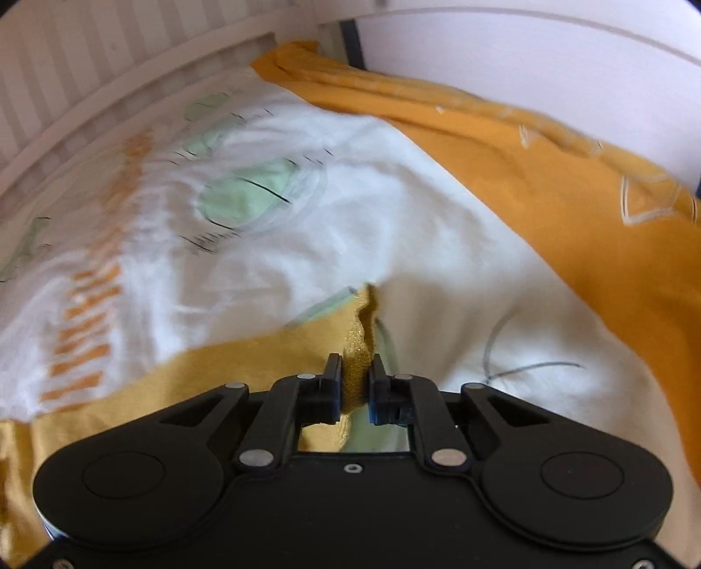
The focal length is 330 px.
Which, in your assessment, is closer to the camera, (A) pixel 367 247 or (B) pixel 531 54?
(A) pixel 367 247

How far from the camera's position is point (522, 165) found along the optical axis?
0.197 meters

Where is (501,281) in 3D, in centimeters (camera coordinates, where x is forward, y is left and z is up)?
(16.4, -7.9, 0.3)

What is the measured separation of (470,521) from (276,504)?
32 mm

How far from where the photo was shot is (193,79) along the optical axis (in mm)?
718

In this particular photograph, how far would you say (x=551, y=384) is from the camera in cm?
11.9

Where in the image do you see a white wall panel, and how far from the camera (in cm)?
(525, 57), 25.3 cm

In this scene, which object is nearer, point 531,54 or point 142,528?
point 142,528

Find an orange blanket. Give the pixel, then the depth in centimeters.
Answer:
(569, 210), 15.6 centimeters

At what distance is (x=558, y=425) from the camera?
60 millimetres

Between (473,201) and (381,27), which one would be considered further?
(381,27)

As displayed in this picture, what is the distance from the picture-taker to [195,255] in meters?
0.257

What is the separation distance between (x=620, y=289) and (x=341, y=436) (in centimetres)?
14.5

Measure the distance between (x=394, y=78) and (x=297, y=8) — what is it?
53.5 centimetres

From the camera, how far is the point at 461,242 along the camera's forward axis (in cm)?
19.2

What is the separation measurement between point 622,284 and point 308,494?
158 mm

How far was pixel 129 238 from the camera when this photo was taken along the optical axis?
0.326 metres

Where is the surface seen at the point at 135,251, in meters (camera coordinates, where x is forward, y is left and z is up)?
(0.298, 0.239, 0.039)

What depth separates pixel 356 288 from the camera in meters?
0.198
